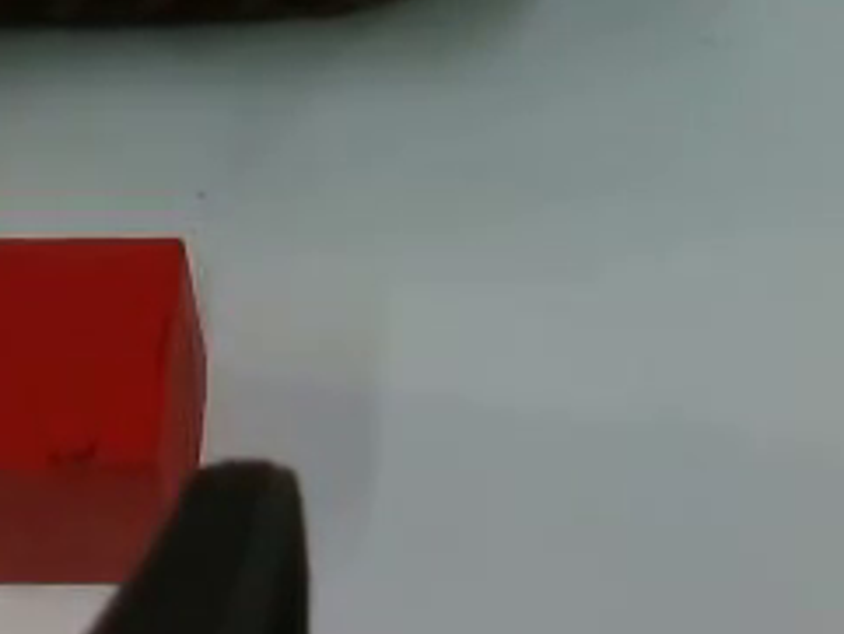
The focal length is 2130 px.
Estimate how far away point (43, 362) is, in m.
0.387
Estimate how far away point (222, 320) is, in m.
0.447
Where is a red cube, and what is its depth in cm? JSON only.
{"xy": [57, 366], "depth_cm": 38.7}
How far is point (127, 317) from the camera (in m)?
0.393
